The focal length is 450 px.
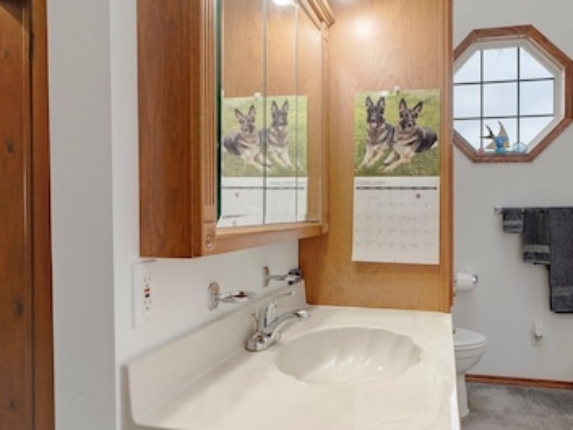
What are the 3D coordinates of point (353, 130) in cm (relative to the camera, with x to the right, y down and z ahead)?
(27, -33, 174)

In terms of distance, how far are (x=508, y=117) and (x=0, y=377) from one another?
2983 millimetres

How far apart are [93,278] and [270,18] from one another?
874 mm

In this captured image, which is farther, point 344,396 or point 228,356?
point 228,356

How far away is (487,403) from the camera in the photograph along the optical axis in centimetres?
251

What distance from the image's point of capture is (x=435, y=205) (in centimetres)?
164

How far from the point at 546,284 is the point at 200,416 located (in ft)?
8.39

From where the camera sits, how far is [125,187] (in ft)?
3.04

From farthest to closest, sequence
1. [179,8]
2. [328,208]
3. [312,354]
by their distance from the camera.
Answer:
[328,208] > [312,354] > [179,8]

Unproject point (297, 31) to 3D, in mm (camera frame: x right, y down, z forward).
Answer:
(48, -614, 1506)

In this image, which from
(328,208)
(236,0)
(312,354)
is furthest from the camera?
(328,208)

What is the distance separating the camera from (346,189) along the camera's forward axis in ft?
5.77

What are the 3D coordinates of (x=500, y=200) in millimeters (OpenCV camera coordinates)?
(1422, -97, 2773)

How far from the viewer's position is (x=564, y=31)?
8.68ft

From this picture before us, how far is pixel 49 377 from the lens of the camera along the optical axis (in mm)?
1532

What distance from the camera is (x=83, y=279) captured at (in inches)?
36.2

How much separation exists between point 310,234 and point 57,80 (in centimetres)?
90

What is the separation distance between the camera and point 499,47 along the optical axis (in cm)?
286

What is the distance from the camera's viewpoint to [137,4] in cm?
95

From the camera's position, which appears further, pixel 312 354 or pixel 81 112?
pixel 312 354

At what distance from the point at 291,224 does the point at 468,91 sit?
2131 mm

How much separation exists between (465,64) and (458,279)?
1480 millimetres

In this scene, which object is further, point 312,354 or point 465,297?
point 465,297
